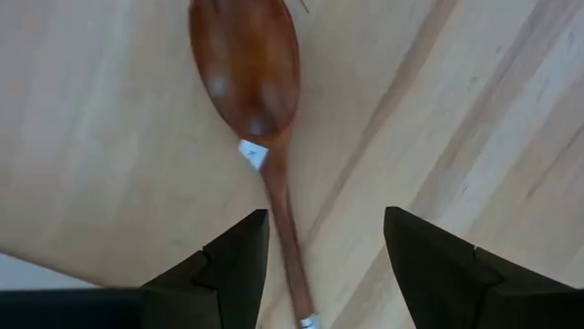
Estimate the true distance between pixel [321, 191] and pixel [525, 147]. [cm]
12.1 cm.
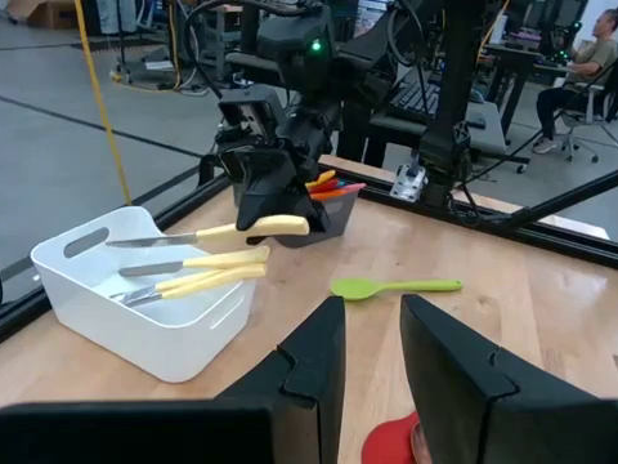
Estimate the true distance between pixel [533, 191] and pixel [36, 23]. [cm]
602.6 cm.
